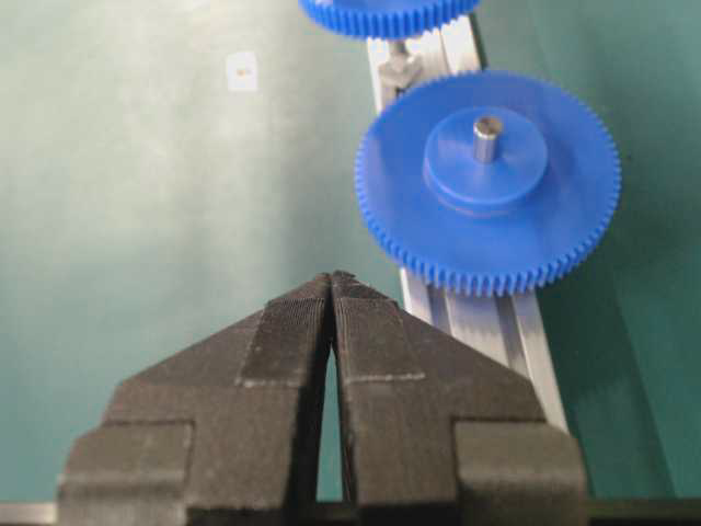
pixel x=320, y=41 distance from lens - 17.2 inches
real distance pixel x=38, y=164 to pixel x=18, y=134 - 1.2 inches
estimated 3D distance, pixel x=15, y=210 to pixel x=664, y=58 - 14.8 inches
pixel x=148, y=499 distance to camera - 2.9 inches
pixel x=664, y=58 camera distance - 15.8 inches
pixel x=148, y=499 distance from pixel x=495, y=138 - 9.9 inches
measured depth of pixel x=18, y=134 - 16.9 inches
